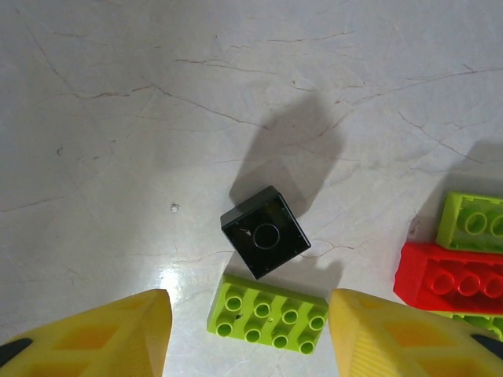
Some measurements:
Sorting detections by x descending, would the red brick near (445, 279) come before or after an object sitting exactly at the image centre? before
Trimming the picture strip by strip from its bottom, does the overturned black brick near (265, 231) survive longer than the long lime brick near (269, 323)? yes
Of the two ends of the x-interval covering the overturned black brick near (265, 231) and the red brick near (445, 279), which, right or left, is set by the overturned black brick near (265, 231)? left
